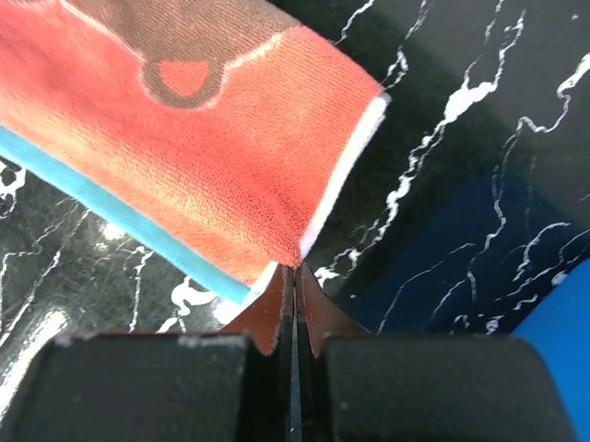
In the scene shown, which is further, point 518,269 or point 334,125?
point 518,269

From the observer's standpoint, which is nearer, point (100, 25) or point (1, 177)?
point (100, 25)

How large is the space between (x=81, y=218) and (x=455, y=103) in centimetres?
21.5

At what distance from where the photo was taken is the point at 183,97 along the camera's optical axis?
174 mm

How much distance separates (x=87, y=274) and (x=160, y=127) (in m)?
0.107

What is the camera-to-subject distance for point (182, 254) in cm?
19.2

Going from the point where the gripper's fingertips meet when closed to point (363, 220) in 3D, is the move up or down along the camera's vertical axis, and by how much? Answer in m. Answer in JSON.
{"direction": "up", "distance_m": 0.022}

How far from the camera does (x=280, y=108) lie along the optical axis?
172mm

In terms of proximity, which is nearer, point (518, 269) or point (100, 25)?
point (100, 25)

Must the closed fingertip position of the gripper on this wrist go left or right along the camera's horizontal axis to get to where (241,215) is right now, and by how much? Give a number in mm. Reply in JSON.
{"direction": "left", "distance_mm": 21}

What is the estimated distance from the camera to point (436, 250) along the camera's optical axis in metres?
0.197

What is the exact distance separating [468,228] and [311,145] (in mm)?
97

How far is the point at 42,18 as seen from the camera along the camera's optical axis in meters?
0.170

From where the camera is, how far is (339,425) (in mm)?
30

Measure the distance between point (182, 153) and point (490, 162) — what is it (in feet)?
0.506

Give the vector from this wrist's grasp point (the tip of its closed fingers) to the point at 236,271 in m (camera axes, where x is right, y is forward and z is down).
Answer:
(-0.030, 0.037, 0.004)

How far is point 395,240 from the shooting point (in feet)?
0.647

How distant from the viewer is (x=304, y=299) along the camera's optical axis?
4.04 inches

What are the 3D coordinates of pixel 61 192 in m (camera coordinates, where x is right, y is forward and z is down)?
(-0.136, 0.204, -0.018)

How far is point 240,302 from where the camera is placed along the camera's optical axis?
19.3cm

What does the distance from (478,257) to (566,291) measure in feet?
0.147

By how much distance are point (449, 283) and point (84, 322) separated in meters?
0.217

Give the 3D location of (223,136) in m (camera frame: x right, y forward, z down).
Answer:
(-0.036, 0.173, -0.042)

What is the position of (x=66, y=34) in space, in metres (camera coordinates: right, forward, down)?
(-0.110, 0.170, -0.091)

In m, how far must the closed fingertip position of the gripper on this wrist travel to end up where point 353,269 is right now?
0.062
